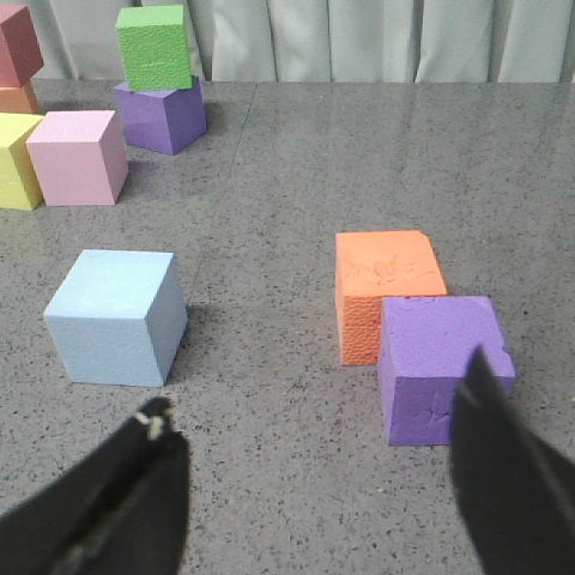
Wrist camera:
If the photo were a map with north at the top, would the pink cube at pixel column 76, row 149 be south of the purple cube at pixel column 430, row 334?
=> no
If the purple cube at pixel column 430, row 334 is tapped gently on its right side as the camera sees it, so it shifts a bit, are the pink cube at pixel column 76, row 149 and the purple cube at pixel column 430, row 334 further apart or closer together afterwards?
=> closer together
If you stood in front of the camera looking at it, would the purple cube at pixel column 430, row 334 be on your right?
=> no
